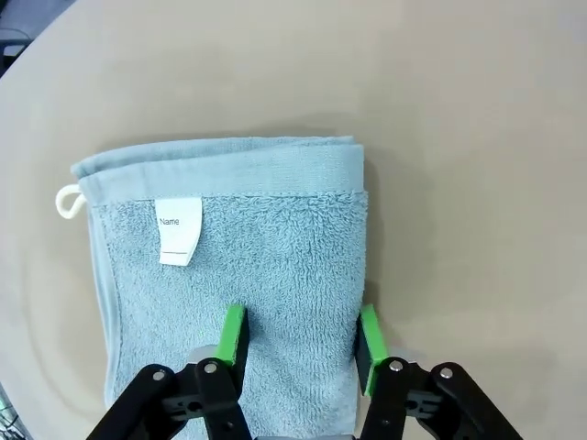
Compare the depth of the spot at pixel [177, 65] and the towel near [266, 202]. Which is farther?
the spot at pixel [177, 65]
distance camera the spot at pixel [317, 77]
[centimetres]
13.9 cm
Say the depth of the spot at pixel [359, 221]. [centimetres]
12.3 cm
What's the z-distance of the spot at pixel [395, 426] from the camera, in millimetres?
72 mm
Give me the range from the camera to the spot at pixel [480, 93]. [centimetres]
11.9 cm
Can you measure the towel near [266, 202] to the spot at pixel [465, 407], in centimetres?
9.9 cm
